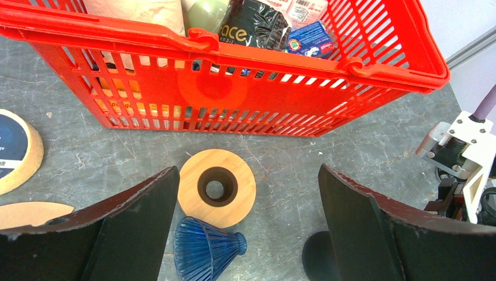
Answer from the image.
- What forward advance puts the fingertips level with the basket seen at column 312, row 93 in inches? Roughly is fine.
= 6
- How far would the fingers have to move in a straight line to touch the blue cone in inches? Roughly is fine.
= 8
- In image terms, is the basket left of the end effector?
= No
